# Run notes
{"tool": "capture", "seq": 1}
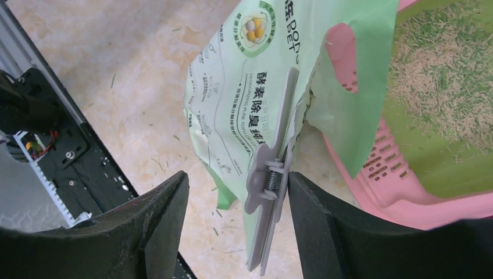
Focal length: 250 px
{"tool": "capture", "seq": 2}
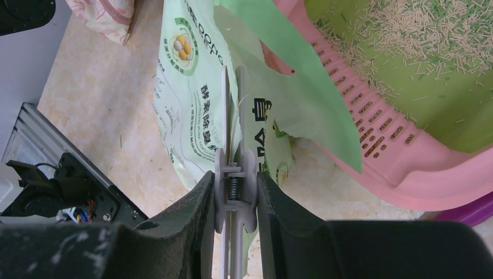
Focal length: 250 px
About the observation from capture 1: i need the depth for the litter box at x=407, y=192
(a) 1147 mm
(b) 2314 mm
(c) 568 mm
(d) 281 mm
d

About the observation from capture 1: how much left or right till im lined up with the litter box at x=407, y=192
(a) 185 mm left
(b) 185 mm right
b

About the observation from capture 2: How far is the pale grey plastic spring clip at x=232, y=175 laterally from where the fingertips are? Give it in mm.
3 mm left

